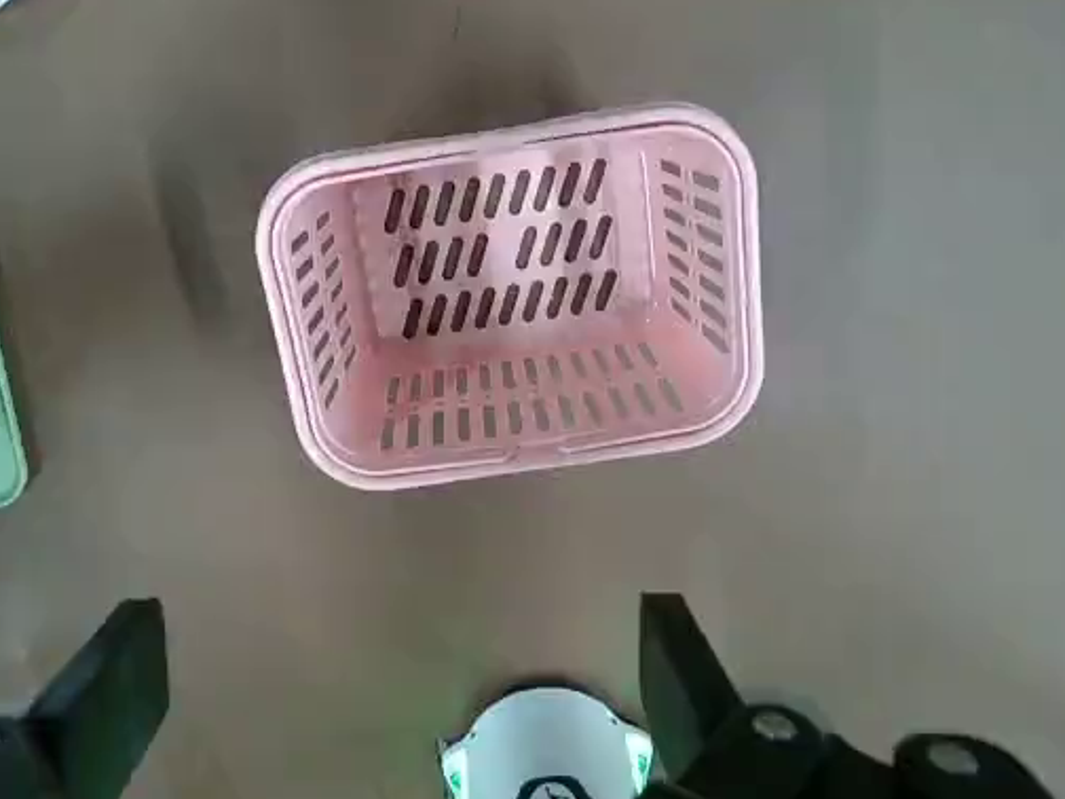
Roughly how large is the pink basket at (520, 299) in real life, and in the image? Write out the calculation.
True span ≈ 27.1 cm
Edge pixels: (277, 333), (757, 264)
Apparent span = √((757 − 277)² + (333 − 264)²) = 485 px
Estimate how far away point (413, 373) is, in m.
0.611
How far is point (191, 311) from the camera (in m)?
0.621
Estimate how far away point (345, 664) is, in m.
0.716
